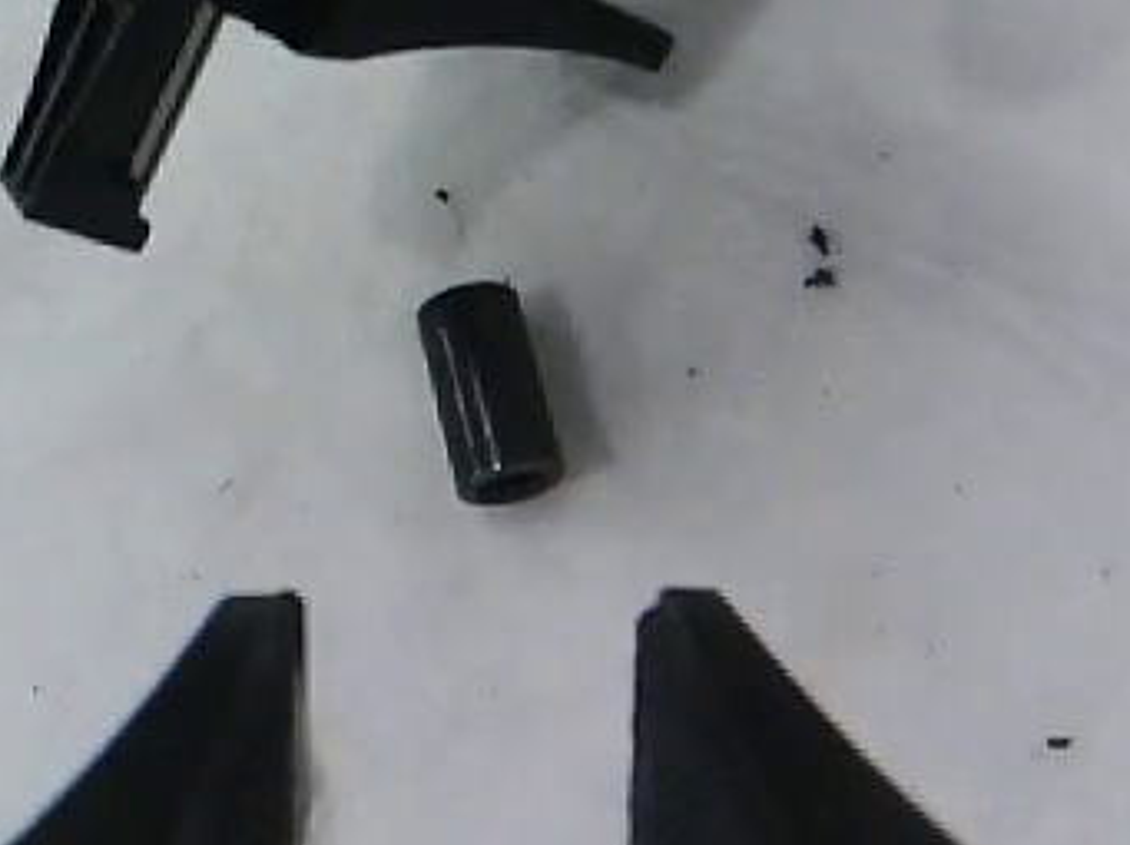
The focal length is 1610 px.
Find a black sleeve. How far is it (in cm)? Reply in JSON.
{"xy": [488, 395], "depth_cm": 26.5}
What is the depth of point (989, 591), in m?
0.233
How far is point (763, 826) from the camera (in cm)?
8.4
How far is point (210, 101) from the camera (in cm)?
32.6
